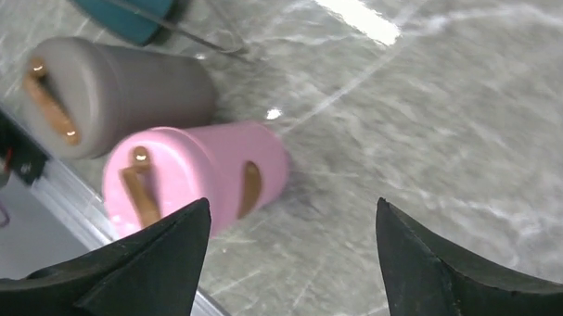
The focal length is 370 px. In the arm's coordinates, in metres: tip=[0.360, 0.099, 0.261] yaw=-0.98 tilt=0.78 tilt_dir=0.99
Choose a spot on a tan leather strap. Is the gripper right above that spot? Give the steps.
Tan leather strap: pixel (60, 122)
Going straight down, the gripper lands at: (387, 143)
Gap right in the image ≈ -0.246 m
Gap up in the image ≈ 0.026 m
Image right, in the arm's axes = (cos(yaw), sin(yaw)) = (cos(-0.98), sin(-0.98)) = (0.557, -0.830)
Image up, in the arm's axes = (-sin(yaw), cos(yaw)) = (0.830, 0.557)
Move = gap right × image right + gap up × image up = -0.246 × (0.557, -0.830) + 0.026 × (0.830, 0.557) = (-0.115, 0.219) m
Goal = tip + move = (0.360, 0.099) + (-0.115, 0.219) = (0.245, 0.318) m
Distance to move = √((-0.115)² + 0.219²) = 0.247 m
Lined up (within 0.02 m)? 0.247 ≥ 0.02, so no
